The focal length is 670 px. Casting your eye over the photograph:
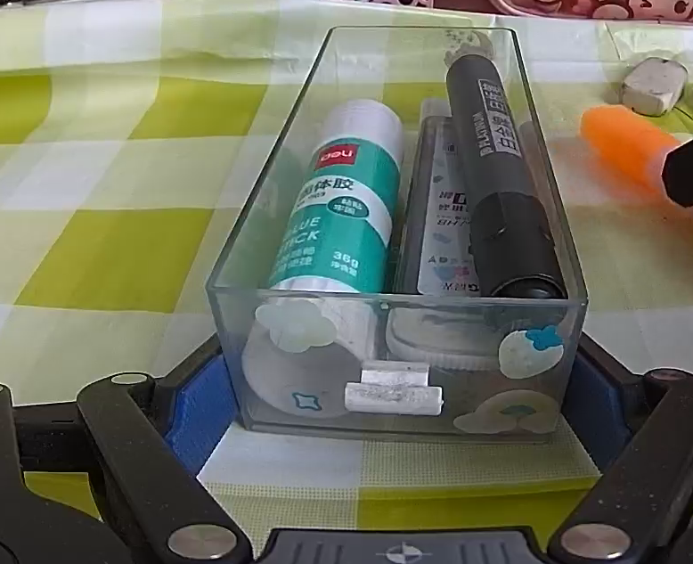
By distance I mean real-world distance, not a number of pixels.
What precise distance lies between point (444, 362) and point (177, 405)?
5.0 centimetres

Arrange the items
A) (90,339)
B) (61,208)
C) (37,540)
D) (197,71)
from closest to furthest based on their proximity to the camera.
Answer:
(37,540), (90,339), (61,208), (197,71)

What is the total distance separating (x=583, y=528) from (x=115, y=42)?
0.283m

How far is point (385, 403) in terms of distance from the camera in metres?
0.134

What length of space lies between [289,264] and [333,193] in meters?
0.029

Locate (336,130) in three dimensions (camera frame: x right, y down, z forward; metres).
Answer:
(-0.003, -0.046, 0.200)

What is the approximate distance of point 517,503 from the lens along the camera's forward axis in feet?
0.434

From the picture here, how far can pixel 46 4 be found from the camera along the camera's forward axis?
0.271 metres

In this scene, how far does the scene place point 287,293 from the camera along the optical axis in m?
0.121

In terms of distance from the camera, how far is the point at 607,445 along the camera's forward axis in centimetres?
11.0

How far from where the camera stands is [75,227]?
0.727 ft

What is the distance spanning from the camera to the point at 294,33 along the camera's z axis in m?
0.296

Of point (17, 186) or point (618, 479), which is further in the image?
point (17, 186)

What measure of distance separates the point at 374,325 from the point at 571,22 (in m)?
0.259

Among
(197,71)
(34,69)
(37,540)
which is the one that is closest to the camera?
(37,540)

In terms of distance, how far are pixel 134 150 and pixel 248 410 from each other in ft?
0.528

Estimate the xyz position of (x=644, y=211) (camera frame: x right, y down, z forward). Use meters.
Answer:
(0.101, -0.022, 0.209)

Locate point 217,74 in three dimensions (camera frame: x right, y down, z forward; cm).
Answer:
(-6.3, -9.8, 30.6)

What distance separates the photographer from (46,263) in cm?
20.6

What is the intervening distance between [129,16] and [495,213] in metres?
0.212

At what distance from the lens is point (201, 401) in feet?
0.402

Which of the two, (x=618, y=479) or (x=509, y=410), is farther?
(x=509, y=410)

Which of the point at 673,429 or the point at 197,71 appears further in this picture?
the point at 197,71
